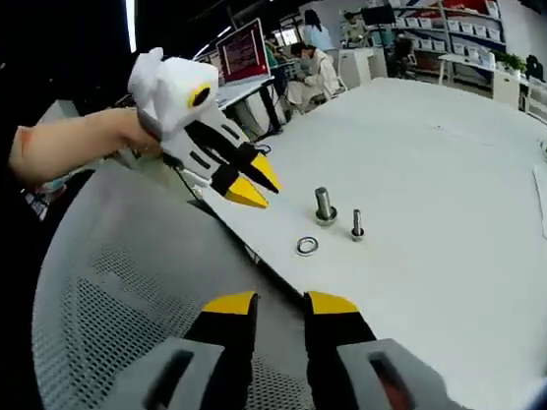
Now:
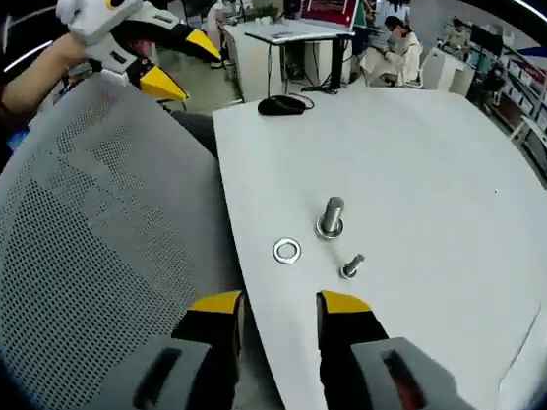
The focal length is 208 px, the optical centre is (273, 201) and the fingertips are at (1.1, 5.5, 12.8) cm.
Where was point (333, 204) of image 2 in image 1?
[318, 193]
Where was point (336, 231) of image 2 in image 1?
[333, 214]
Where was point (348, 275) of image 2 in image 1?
[359, 235]
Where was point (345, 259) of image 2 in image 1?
[350, 229]
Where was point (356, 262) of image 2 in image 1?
[356, 218]
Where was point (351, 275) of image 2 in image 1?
[361, 234]
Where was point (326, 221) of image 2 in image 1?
[321, 209]
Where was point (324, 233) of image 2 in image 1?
[325, 220]
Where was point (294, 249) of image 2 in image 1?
[310, 243]
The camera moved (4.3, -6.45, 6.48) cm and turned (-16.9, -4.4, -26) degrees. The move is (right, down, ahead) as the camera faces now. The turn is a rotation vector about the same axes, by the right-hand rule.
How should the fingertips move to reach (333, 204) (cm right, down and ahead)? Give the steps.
Same point in image 1: (318, 193)
Lens distortion: small
Without the rotation = (318, 193) rotated by (16.9, 4.4, 26) degrees = (350, 157)
Shift in y = 157 − 204 = -47 px
Pixels from centre = 157 − 201 = -44 px
Depth = (focal length × move down − pixels from centre × move ahead) / shift = (208 × (-6.45) − (-44) × 6.48) / (-47) = (-1341.6 − (-285.12)) / (-47) = -1056.48 / (-47) = 22.5 cm
Right of the camera ≈ 6.7 cm
Down from the camera ≈ 0.3 cm
From the fingertips = (right, down, depth) − fingertips = (6.7, 0.3, 22.5) − (1.1, 5.5, 12.8) = (5.6, -5.2, 9.7) cm
Is that point where the fingertips would close? no
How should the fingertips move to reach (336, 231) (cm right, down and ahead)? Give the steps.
Same point in image 1: (333, 214)
Lens distortion: small
Without the rotation = (333, 214) rotated by (16.9, 4.4, 26) degrees = (352, 183)
Shift in y = 183 − 231 = -48 px
Pixels from centre = 183 − 201 = -18 px
Depth = (focal length × move down − pixels from centre × move ahead) / shift = (208 × (-6.45) − (-18) × 6.48) / (-48) = (-1341.6 − (-116.64)) / (-48) = -1224.96 / (-48) = 25.5 cm
Right of the camera ≈ 8.1 cm
Down from the camera ≈ 3.8 cm
From the fingertips = (right, down, depth) − fingertips = (8.1, 3.8, 25.5) − (1.1, 5.5, 12.8) = (7.0, -1.7, 12.7) cm
Is that point where the fingertips would close? no
